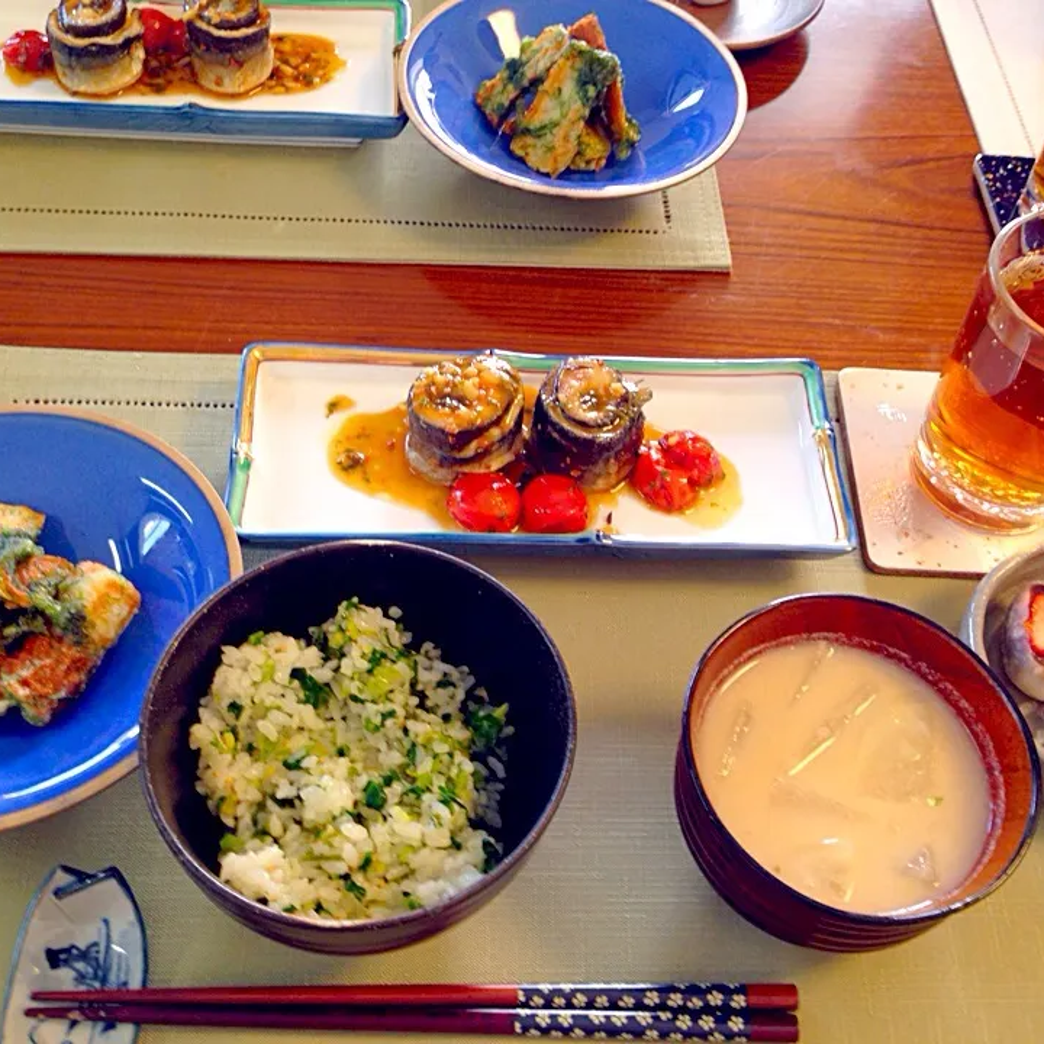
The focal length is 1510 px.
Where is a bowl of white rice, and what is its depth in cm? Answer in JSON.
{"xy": [357, 746], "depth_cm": 42.5}
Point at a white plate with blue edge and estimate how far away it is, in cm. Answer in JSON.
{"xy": [682, 396], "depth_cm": 55.4}
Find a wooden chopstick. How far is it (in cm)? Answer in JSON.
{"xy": [471, 995], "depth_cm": 40.9}
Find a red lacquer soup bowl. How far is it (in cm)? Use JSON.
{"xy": [957, 696], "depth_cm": 43.1}
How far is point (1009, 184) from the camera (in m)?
0.632
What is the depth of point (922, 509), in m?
0.531
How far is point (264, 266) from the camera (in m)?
0.585
